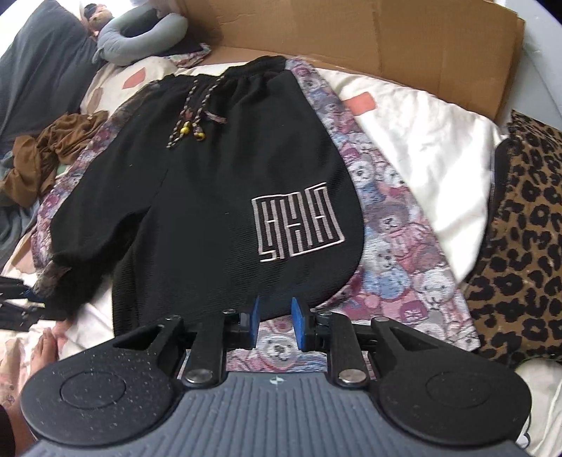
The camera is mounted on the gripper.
In camera coordinates, the surface at (156, 67) has a depth of 51 cm.
Between the surface at (289, 255) and the surface at (265, 351), the lens is nearest to the surface at (265, 351).
When the surface at (228, 128) and the surface at (110, 314) are compared by camera distance, the farther is the surface at (228, 128).
For the surface at (161, 92) versus the surface at (424, 57), closer to the camera is the surface at (424, 57).
